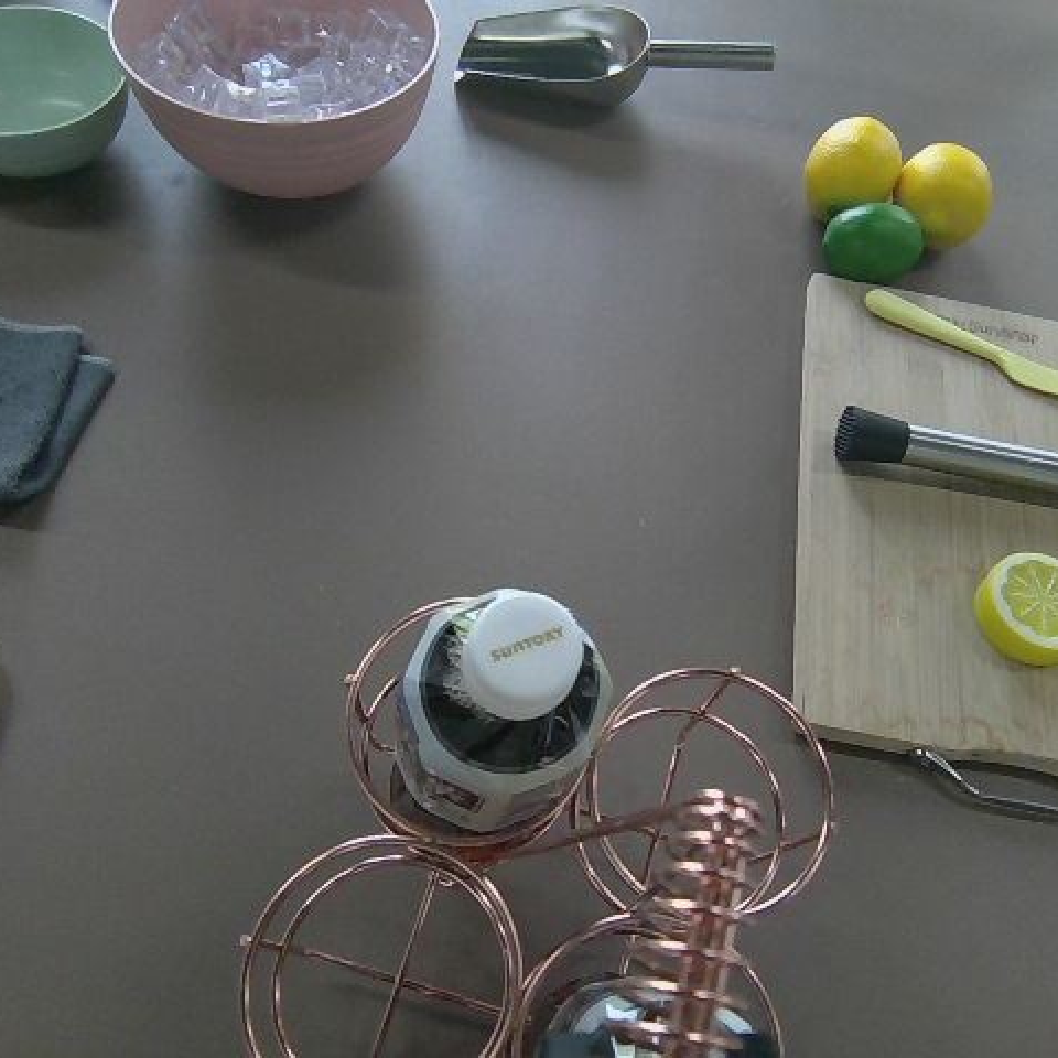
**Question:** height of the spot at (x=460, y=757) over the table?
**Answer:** 15.1 cm

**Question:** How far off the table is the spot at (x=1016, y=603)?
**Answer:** 3.5 cm

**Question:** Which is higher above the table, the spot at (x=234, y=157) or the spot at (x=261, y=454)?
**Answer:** the spot at (x=234, y=157)

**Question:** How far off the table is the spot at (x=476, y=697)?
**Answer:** 17.3 cm

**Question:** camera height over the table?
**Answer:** 47.4 cm

